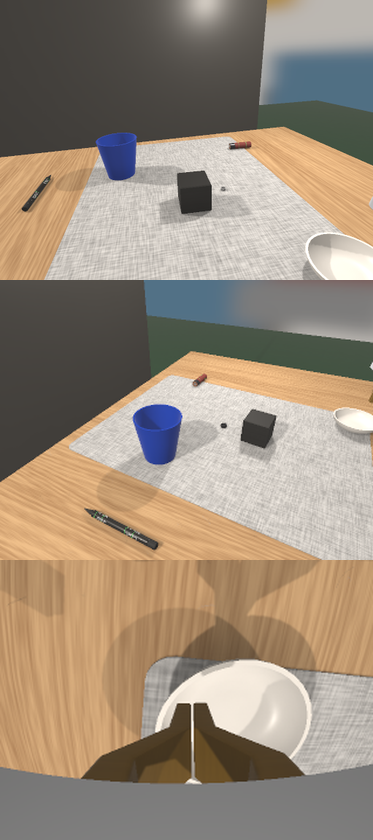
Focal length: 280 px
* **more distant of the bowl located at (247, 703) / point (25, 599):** the bowl located at (247, 703)
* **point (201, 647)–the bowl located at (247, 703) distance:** 4.8 cm
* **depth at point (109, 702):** 17.5 cm
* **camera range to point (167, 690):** 17.1 cm
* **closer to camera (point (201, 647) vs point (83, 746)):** point (201, 647)
